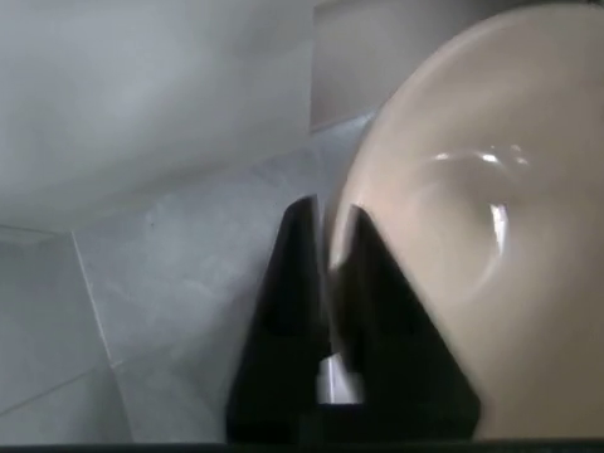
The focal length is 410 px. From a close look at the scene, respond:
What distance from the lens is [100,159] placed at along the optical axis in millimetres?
397

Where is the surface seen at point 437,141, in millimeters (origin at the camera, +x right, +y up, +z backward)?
(49, 30, -148)

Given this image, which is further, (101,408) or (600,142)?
(101,408)

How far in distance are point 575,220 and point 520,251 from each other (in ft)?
0.07

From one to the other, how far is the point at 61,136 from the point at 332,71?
0.39 meters

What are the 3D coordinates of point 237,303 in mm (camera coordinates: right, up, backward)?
(-109, -130, -685)

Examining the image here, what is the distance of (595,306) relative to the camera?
0.15m

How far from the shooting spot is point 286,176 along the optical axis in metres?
0.70

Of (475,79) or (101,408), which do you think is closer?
(475,79)

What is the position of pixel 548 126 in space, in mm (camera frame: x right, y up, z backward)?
(88, 36, -147)

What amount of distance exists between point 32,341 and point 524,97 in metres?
0.60

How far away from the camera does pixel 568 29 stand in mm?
112

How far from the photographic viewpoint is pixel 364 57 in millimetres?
594

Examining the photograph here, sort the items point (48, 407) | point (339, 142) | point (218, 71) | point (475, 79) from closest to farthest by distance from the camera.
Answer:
point (475, 79)
point (218, 71)
point (48, 407)
point (339, 142)

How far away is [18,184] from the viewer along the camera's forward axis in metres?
0.38

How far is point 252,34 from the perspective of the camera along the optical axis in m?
0.29

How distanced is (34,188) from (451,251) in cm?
41.1

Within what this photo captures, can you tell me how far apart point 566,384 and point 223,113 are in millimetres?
348

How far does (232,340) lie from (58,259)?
0.30m

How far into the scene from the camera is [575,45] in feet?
0.39

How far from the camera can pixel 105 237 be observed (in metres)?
0.69

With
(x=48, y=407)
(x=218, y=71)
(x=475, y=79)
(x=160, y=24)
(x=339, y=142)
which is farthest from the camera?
(x=339, y=142)

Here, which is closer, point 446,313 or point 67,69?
point 446,313
